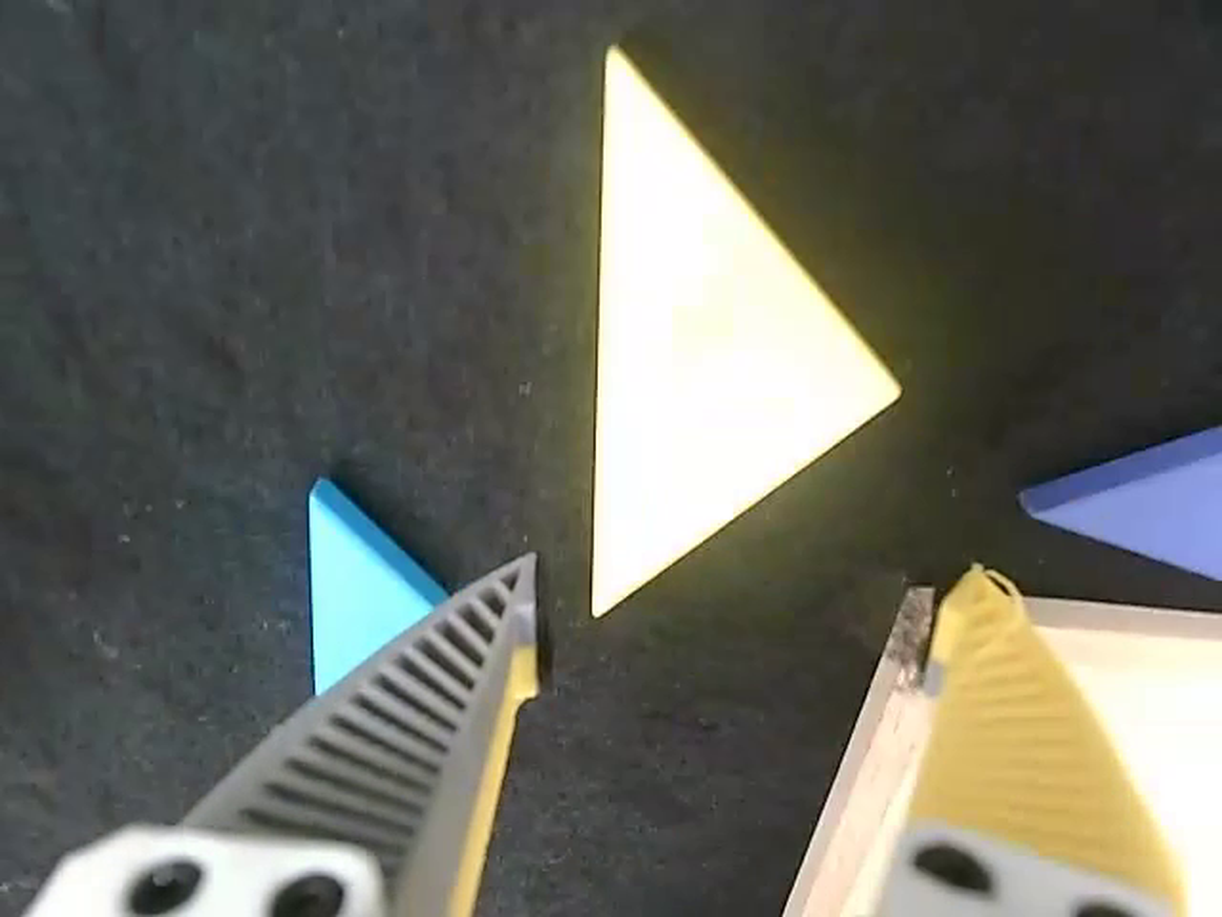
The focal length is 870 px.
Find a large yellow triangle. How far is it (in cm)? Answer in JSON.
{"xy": [707, 365], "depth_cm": 13.4}
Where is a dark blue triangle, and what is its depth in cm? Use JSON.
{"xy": [1146, 505], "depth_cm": 14.2}
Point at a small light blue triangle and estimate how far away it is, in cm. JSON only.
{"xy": [365, 595], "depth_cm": 15.2}
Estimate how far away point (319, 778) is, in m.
0.09
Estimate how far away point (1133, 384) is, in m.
0.14
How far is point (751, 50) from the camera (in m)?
0.11
